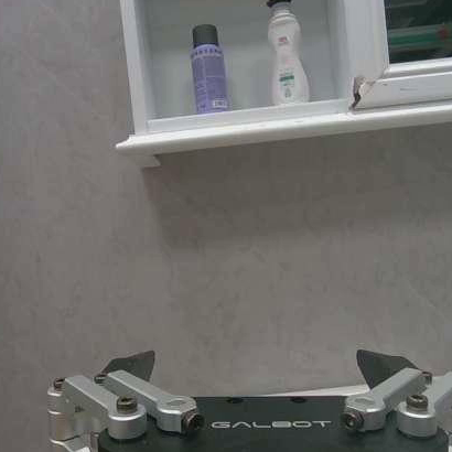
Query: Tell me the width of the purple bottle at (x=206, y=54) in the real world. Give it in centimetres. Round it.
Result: 4 centimetres or so.
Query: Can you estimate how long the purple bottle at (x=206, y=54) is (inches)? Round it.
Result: Estimated 4 inches.
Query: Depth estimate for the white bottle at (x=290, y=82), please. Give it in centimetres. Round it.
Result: 56 centimetres, roughly.
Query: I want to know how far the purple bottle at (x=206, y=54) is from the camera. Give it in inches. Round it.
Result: Roughly 22 inches from the viewpoint.
